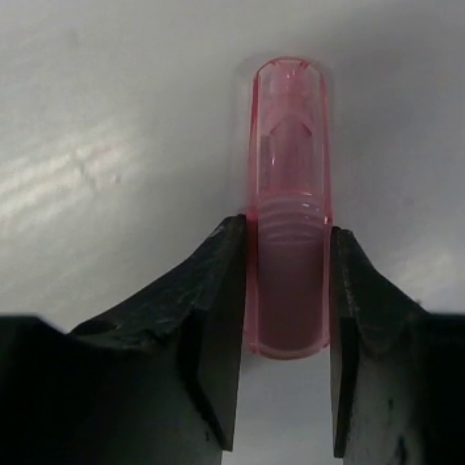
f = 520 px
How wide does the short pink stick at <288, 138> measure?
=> 2.3 centimetres
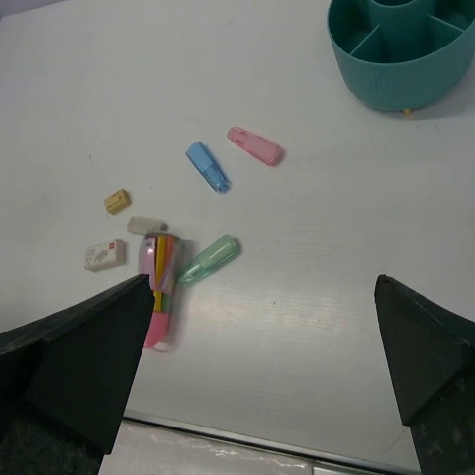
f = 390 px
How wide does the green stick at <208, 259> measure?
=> 2.8 centimetres
